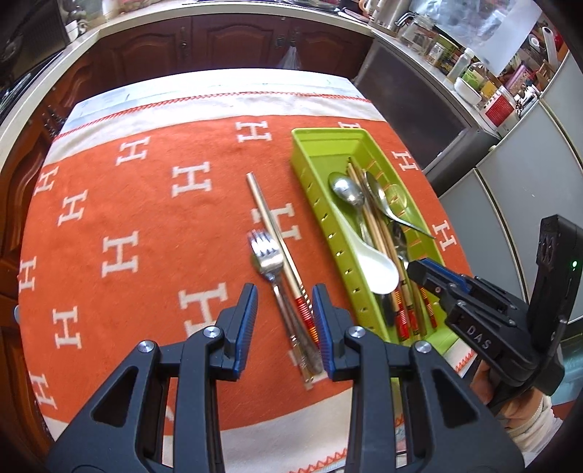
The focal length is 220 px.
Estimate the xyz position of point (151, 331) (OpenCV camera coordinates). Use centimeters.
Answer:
(-12.4, 9.6, 16.4)

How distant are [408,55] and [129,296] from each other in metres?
0.97

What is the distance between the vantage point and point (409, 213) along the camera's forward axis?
9.66 inches

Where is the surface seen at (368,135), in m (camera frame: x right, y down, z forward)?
(0.116, -0.129, 0.278)

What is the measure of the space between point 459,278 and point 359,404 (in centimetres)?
17.0

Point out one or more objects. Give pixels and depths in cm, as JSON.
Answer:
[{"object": "fork", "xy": [268, 260], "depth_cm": 20.2}, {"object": "green tray", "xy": [310, 175], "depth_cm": 23.5}]

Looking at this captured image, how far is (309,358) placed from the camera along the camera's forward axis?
0.18 metres

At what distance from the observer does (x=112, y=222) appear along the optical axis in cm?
19.7

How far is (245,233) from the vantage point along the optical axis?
8.98 inches

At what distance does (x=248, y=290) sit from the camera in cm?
11.1

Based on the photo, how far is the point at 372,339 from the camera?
0.235 feet

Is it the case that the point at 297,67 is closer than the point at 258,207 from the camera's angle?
No

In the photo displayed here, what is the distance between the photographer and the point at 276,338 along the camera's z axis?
0.19 m

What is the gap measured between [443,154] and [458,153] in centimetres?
5.4

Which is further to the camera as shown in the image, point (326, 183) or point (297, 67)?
point (297, 67)

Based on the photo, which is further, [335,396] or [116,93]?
[116,93]

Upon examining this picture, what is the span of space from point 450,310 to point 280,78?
478 millimetres

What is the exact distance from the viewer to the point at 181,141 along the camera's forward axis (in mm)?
264
